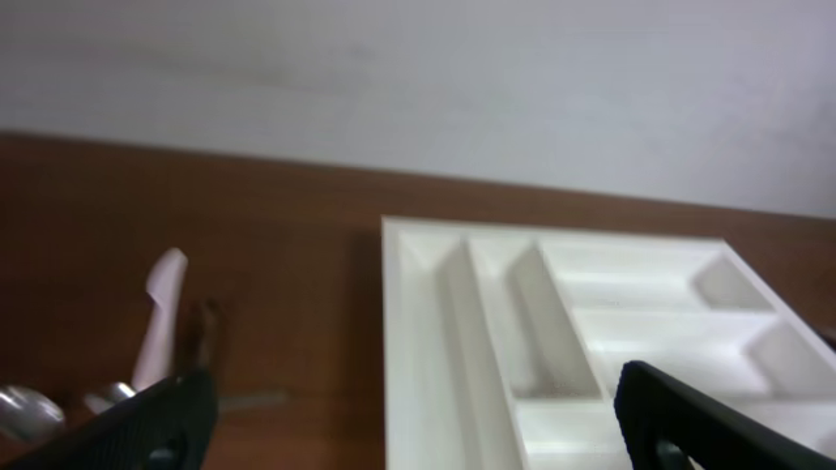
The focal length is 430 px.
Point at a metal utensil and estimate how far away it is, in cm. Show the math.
Position in the image: (30, 413)
Edges: (32, 389), (32, 440)
Span in the image = 440 − 389 = 51 px
Physical span ≈ 3.5 cm
Depth = focal length × physical span ÷ span in the image = 430 × 3.5 ÷ 51 = 29.5 cm
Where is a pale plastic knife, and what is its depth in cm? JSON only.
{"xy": [170, 268], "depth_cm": 44.3}
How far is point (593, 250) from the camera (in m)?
0.49
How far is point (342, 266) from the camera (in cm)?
48.0
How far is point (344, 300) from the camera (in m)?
0.44
